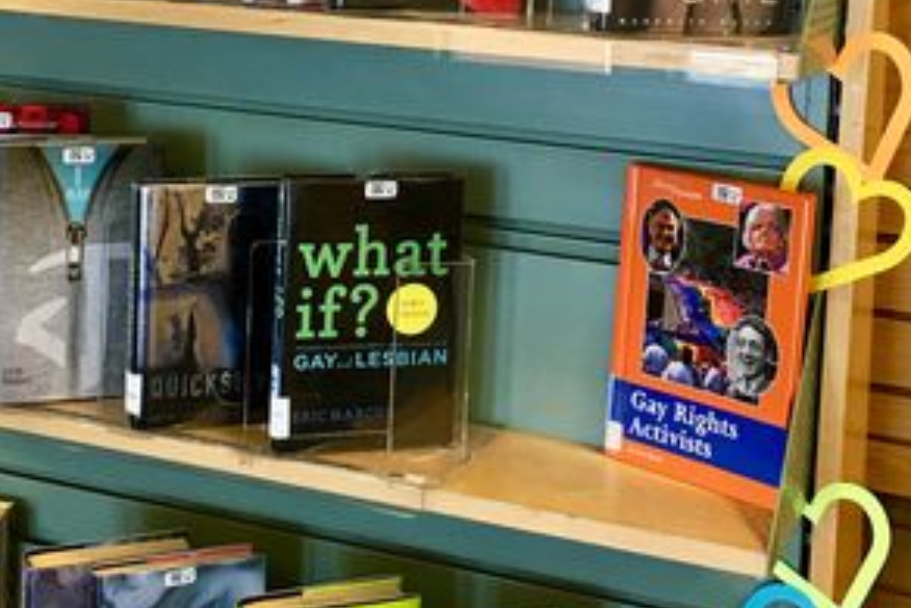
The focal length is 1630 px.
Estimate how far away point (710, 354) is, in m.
1.67
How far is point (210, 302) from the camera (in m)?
1.77
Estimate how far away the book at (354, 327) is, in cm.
171.1
